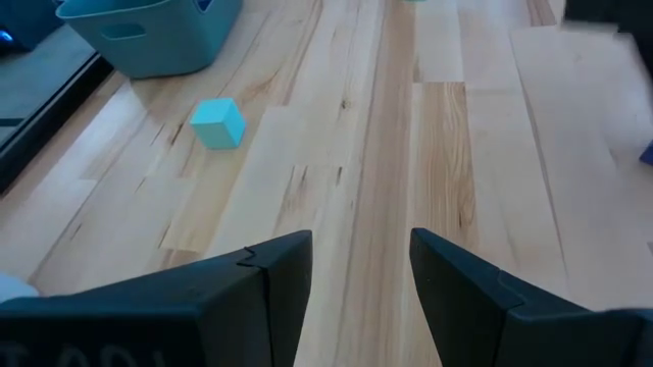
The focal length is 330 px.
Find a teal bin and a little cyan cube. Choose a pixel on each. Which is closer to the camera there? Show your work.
Teal bin: at (159, 37), depth ≈ 32.1 cm
Little cyan cube: at (218, 123), depth ≈ 26.1 cm
Depths: 26.1 < 32.1
Closer to the camera: little cyan cube
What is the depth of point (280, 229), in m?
0.23
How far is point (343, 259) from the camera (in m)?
0.21
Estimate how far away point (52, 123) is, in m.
0.34
